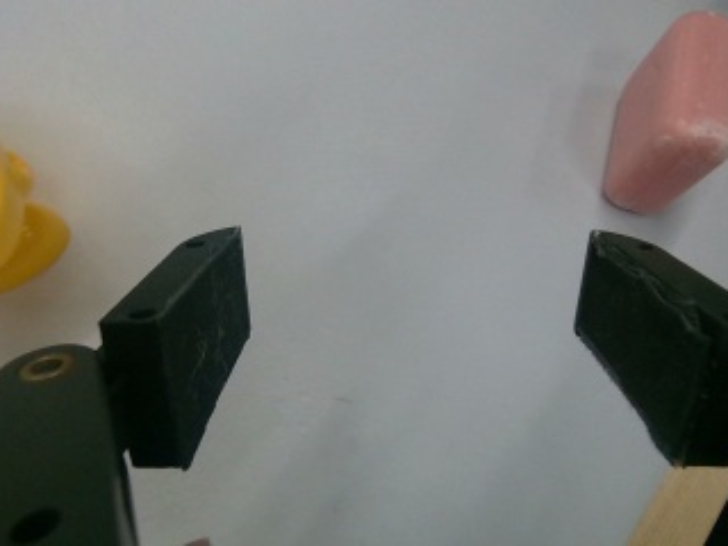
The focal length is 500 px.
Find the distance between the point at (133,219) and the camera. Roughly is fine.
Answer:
21 centimetres
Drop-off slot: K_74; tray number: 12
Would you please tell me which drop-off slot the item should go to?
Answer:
The item should go to drop-off slot K_74.
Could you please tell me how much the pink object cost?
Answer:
I'm sorry, but I can't tell its price from the photo.
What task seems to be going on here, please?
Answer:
Possibly picking up small objects
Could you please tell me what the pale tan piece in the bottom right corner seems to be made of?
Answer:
It seems to be made of wood.
